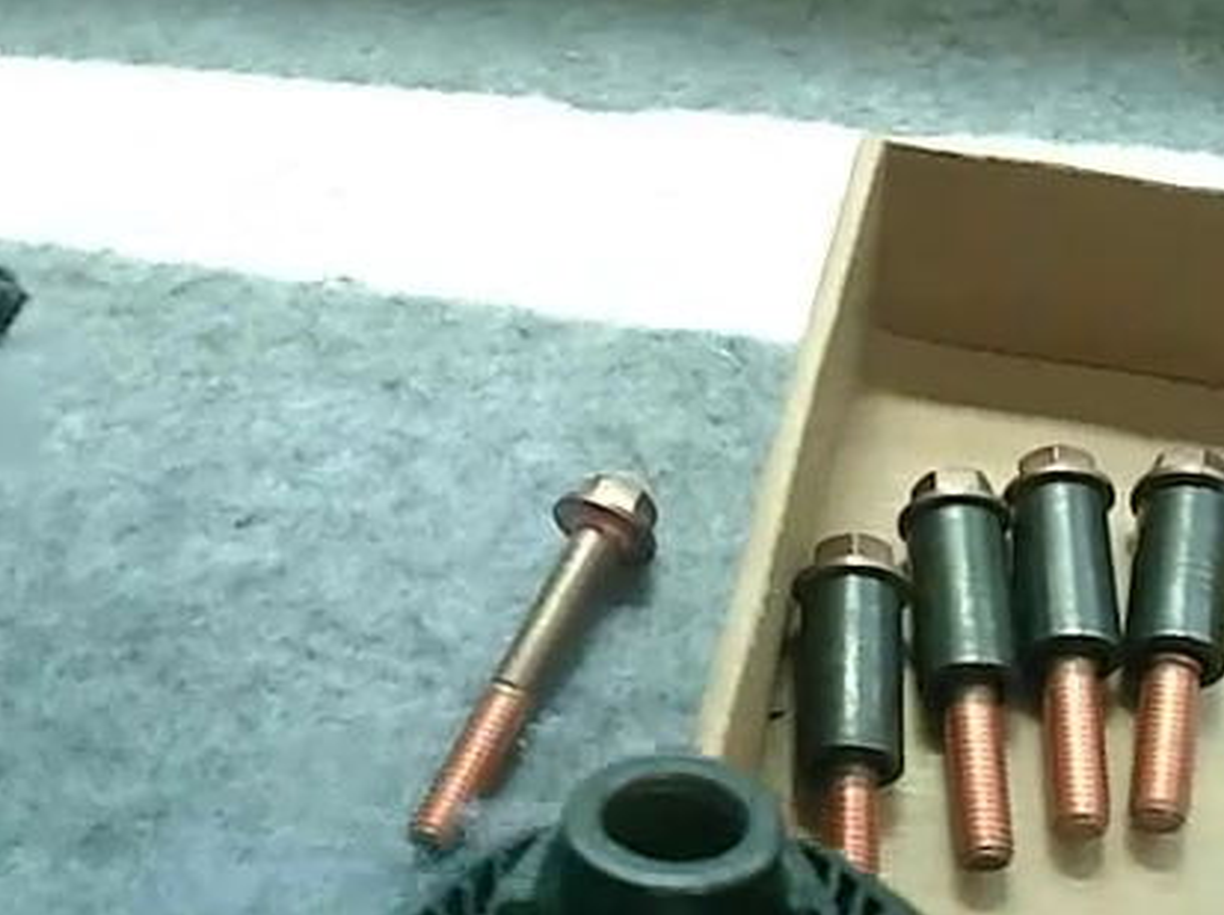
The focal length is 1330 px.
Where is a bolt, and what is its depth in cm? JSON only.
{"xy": [606, 516], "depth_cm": 24.2}
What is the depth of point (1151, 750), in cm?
22.2
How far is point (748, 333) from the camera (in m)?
0.29
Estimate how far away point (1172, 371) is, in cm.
28.1
